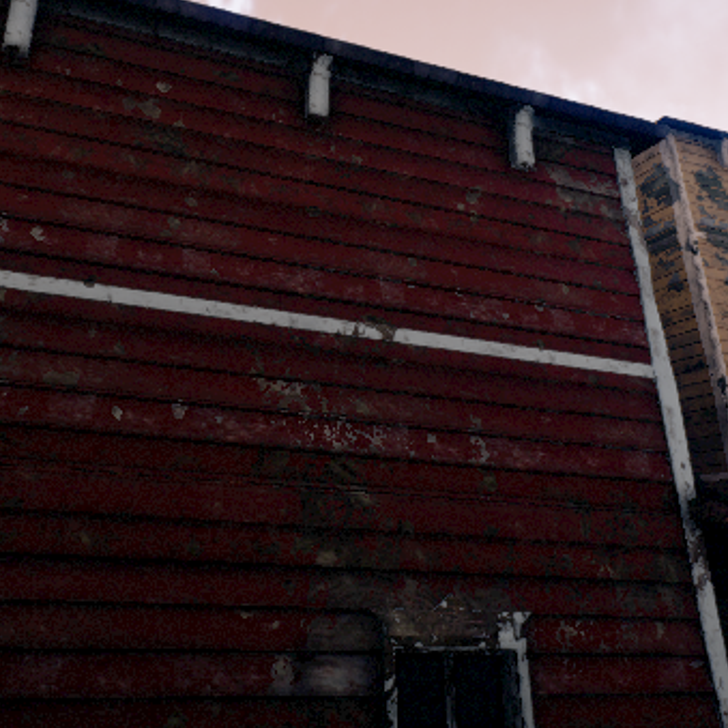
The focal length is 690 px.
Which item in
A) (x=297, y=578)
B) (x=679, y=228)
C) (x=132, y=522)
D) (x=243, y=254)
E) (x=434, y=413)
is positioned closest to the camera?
(x=132, y=522)

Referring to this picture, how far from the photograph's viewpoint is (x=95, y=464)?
3.69 metres

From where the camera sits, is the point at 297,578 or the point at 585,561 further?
the point at 585,561

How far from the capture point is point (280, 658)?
396 cm

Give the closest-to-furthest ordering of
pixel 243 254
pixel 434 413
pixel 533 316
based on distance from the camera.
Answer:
pixel 243 254, pixel 434 413, pixel 533 316

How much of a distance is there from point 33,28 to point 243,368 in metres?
2.64

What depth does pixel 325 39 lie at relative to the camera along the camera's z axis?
15.7 ft

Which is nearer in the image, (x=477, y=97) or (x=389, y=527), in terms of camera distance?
(x=389, y=527)

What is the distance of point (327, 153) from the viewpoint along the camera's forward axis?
4865 millimetres

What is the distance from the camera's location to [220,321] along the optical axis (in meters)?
4.20

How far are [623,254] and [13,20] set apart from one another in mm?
4927

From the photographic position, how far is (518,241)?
5469 millimetres

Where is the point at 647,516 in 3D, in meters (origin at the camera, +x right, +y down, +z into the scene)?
(1.88, 0.99, 5.35)

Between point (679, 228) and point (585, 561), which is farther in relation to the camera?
point (679, 228)

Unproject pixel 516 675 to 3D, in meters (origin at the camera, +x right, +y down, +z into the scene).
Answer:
(0.84, 1.79, 4.58)

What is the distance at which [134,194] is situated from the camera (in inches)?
162

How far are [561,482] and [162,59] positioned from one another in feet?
13.1

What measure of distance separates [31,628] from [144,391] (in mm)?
1313

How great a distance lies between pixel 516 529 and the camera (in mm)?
4836

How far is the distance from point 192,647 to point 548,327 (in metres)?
3.29

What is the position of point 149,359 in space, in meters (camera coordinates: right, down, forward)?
(-1.27, -0.03, 3.93)

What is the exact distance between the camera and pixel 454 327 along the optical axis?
16.4 ft

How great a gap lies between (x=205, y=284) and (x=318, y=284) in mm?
786
